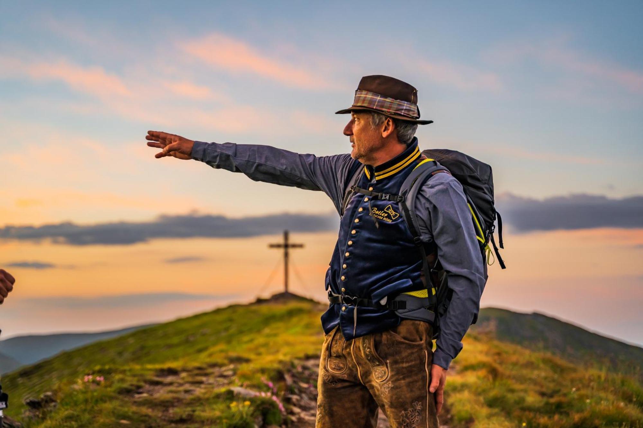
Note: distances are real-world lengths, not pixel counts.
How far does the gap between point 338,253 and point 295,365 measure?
26.0 ft

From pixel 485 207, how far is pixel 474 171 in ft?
0.95

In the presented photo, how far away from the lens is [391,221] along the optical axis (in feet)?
14.4

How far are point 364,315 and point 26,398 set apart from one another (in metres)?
7.20

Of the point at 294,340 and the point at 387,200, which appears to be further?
the point at 294,340

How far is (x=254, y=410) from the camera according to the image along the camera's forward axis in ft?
27.8

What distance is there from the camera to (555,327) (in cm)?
2044

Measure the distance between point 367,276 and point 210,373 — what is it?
735 cm

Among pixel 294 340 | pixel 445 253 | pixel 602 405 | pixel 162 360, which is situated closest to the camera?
pixel 445 253

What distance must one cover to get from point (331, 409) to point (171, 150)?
2.53 metres

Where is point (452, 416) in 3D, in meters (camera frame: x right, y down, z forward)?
(2.13, 3.30, 10.24)

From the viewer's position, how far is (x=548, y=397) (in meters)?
11.1

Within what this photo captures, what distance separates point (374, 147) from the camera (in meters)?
4.53

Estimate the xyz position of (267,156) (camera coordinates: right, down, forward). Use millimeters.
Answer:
(-452, -486, 5316)

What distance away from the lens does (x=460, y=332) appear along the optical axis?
429 cm

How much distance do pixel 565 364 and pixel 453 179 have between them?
11.0 meters

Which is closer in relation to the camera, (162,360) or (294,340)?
(294,340)

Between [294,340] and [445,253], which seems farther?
[294,340]

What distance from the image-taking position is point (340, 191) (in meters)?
5.08

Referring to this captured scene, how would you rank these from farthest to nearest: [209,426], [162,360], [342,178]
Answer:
[162,360] > [209,426] > [342,178]

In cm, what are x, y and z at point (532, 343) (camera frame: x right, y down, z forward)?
(514, 316, 1538)

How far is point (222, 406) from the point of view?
8.37 meters

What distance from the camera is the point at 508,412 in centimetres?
1023
